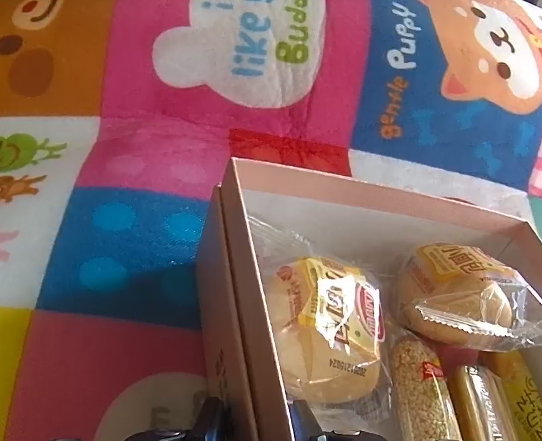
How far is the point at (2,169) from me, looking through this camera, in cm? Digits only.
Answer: 28.8
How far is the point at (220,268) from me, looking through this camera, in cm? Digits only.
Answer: 16.6
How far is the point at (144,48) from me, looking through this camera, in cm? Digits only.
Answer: 32.7
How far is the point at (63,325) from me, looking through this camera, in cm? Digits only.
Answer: 18.7
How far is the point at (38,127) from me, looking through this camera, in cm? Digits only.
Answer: 31.4
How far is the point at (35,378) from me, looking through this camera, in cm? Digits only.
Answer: 16.3
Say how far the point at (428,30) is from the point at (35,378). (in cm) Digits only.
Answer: 38.3
